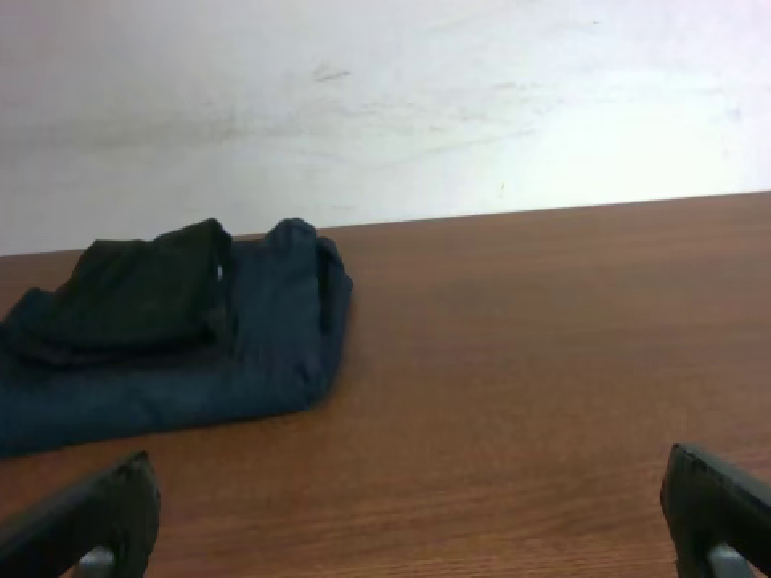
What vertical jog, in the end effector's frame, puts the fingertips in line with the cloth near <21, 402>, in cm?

down: 13.3 cm

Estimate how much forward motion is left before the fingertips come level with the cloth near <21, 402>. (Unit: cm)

18.7 cm

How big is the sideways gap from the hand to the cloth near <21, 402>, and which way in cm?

left: 24.5 cm

